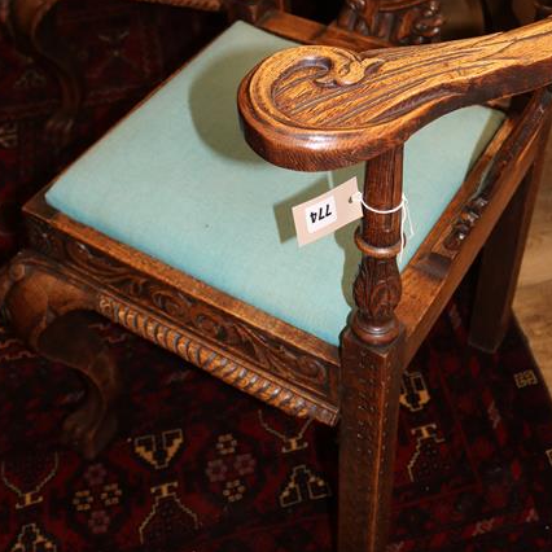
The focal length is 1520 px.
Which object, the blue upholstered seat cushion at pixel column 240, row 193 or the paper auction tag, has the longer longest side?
The blue upholstered seat cushion

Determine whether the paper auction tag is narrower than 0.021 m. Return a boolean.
False

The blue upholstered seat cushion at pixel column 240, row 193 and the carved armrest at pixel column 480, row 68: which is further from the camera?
The blue upholstered seat cushion

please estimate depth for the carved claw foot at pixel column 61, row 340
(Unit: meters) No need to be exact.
2.1 m

